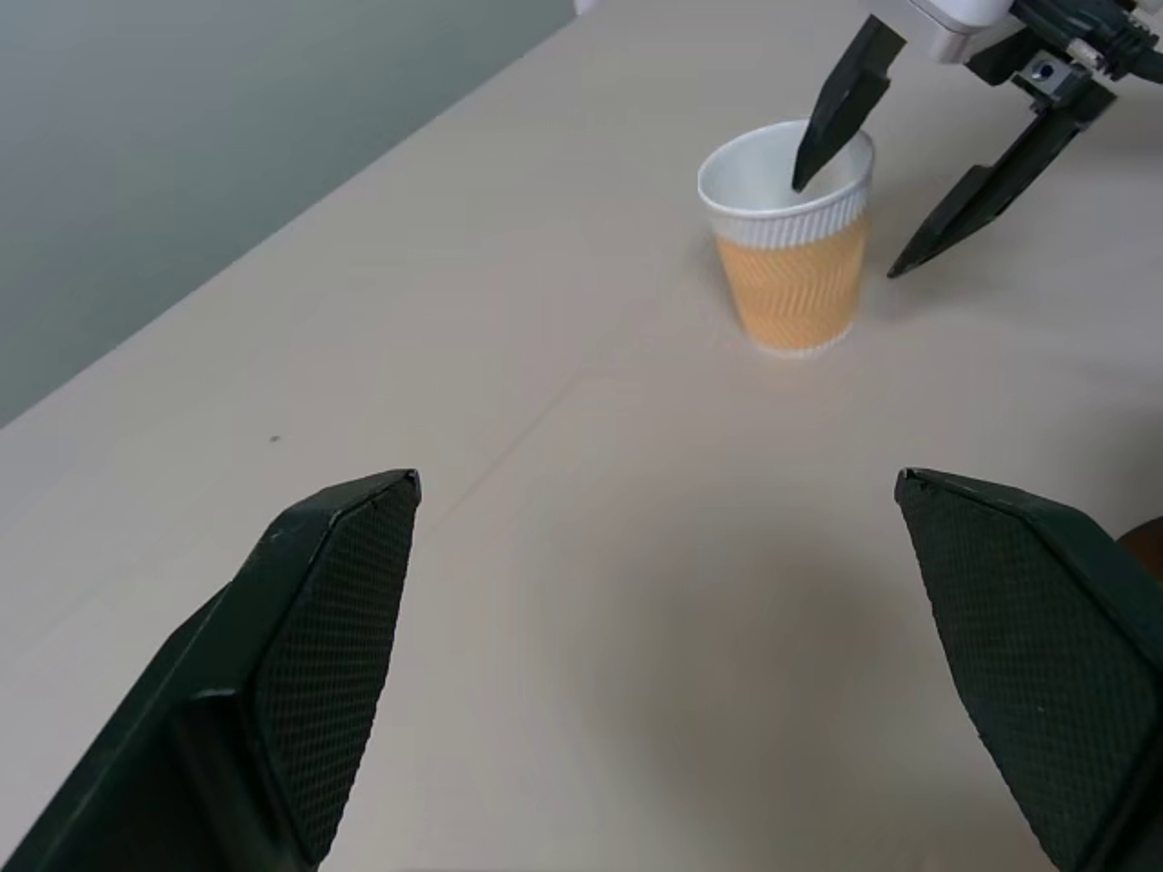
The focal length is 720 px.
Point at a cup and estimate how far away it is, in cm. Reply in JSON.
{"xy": [789, 246], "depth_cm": 29.2}
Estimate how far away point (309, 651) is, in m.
0.067
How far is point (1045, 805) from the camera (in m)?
0.071
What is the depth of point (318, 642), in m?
0.069
